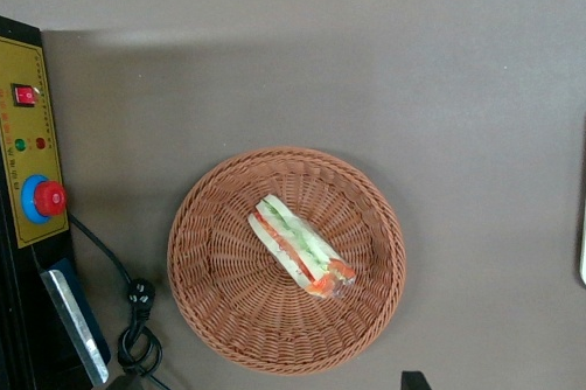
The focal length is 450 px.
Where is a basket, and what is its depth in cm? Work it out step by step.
Location: (273, 359)
Edge pixels: (172, 289), (400, 233)
Size in pixels = √((400 - 172)² + (289 - 233)²) = 235 px
True size ≈ 28.9 cm
Distance from the camera = focal length × true size / size in pixels = 450 × 28.9 / 235 = 55.3 cm
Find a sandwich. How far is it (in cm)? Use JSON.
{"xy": [300, 246], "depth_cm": 50.2}
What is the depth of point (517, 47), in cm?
56.4
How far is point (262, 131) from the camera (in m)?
0.581
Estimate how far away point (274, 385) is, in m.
0.639
